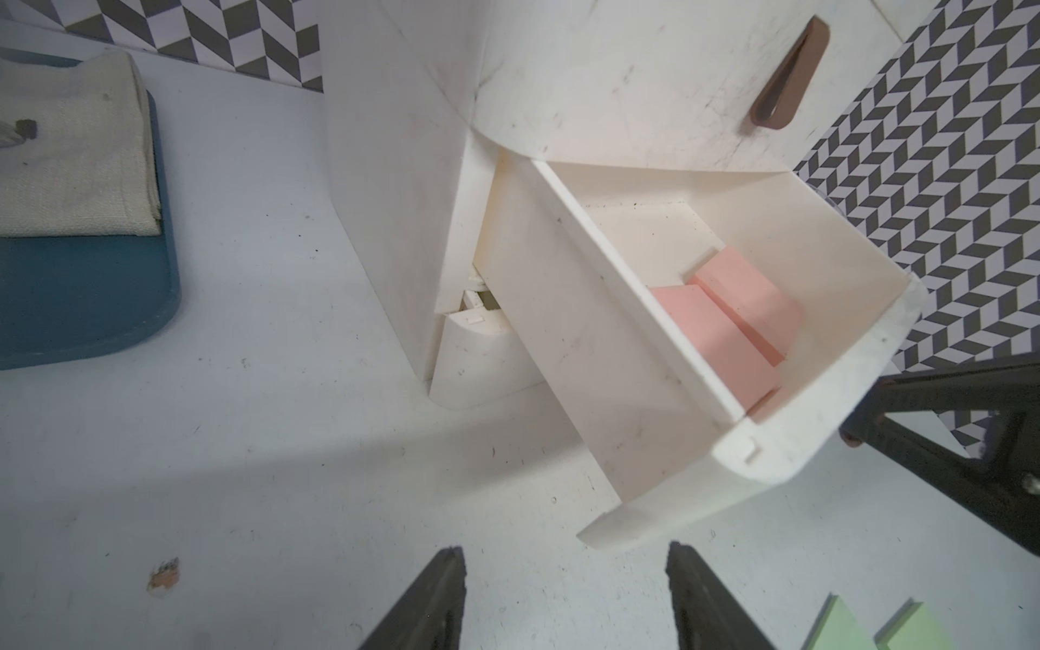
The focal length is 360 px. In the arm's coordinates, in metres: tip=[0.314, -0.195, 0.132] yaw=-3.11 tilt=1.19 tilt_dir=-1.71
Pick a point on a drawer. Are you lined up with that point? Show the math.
Drawer: pixel (590, 233)
Spot straight below the gripper: (457, 605)
Gap right in the image ≈ -0.005 m (as if seen from straight overhead; perspective puts the point's pixel right of the landing spot)
Gap up in the image ≈ 0.071 m
Image right, in the arm's axes = (cos(yaw), sin(yaw)) = (cos(-3.11), sin(-3.11)) = (-1.000, -0.032)
Image up, in the arm's axes = (-sin(yaw), cos(yaw)) = (0.032, -1.000)
Move = gap right * image right + gap up * image up = -0.005 * (-1.000, -0.032) + 0.071 * (0.032, -1.000) = (0.007, -0.071) m
Target = tip + move = (0.314, -0.195) + (0.007, -0.071) = (0.321, -0.266) m
Distance to move = sqrt(0.007^2 + (-0.071)^2) = 0.071 m
Lined up (within 0.02 m)? 0.071 >= 0.02, so no
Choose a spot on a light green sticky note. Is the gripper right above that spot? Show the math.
Light green sticky note: pixel (839, 624)
Spot straight below the gripper: (457, 605)
Gap right in the image ≈ 0.279 m
Gap up in the image ≈ -0.002 m
Image right, in the arm's axes = (cos(yaw), sin(yaw)) = (cos(-3.11), sin(-3.11)) = (-1.000, -0.032)
Image up, in the arm's axes = (-sin(yaw), cos(yaw)) = (0.032, -1.000)
Move = gap right * image right + gap up * image up = 0.279 * (-1.000, -0.032) + (-0.002) * (0.032, -1.000) = (-0.279, -0.007) m
Target = tip + move = (0.314, -0.195) + (-0.279, -0.007) = (0.035, -0.202) m
Distance to move = sqrt((-0.279)^2 + (-0.007)^2) = 0.279 m
Lined up (within 0.02 m)? 0.279 >= 0.02, so no
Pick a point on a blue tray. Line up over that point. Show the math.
Blue tray: pixel (124, 301)
Spot straight below the gripper: (457, 605)
Gap right in the image ≈ -0.193 m
Gap up in the image ≈ 0.116 m
Image right, in the arm's axes = (cos(yaw), sin(yaw)) = (cos(-3.11), sin(-3.11)) = (-1.000, -0.032)
Image up, in the arm's axes = (-sin(yaw), cos(yaw)) = (0.032, -1.000)
Move = gap right * image right + gap up * image up = -0.193 * (-1.000, -0.032) + 0.116 * (0.032, -1.000) = (0.197, -0.110) m
Target = tip + move = (0.314, -0.195) + (0.197, -0.110) = (0.511, -0.305) m
Distance to move = sqrt(0.197^2 + (-0.110)^2) = 0.226 m
Lined up before moving (within 0.02 m)? 0.226 >= 0.02, so no
